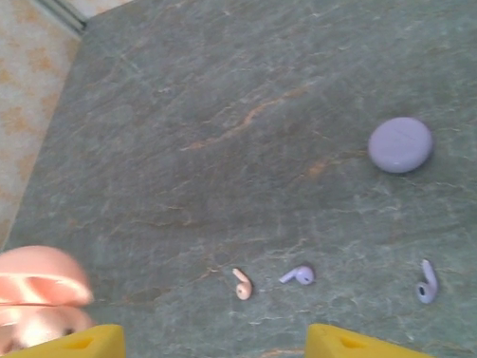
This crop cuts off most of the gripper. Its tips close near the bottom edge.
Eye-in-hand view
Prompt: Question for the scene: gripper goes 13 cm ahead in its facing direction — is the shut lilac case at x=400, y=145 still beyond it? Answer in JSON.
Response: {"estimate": true}

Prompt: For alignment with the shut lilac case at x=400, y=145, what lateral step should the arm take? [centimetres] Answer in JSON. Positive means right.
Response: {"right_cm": 15.7}

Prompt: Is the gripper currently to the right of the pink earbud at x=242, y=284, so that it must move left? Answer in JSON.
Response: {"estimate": false}

